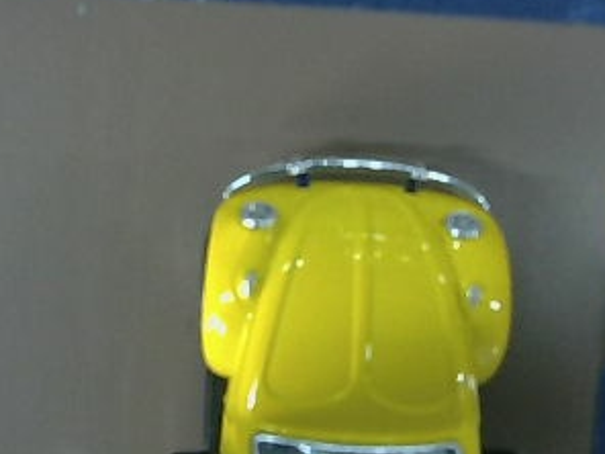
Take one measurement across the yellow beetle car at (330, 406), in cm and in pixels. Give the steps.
Physical size ≈ 3.7 cm
Edge pixels: (223, 406), (479, 406)
Apparent size = 479 - 223 = 256 px
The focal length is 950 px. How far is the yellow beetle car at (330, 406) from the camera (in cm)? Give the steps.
Depth = focal length × physical size / apparent size = 950 × 3.7 / 256 = 13.7 cm
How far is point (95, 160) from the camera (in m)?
0.170
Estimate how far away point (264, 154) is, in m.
0.169
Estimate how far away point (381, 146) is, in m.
0.169
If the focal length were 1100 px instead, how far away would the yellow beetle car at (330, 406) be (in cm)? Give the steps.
Depth = focal length × physical size / apparent size = 1100 × 3.7 / 256 = 15.9 cm
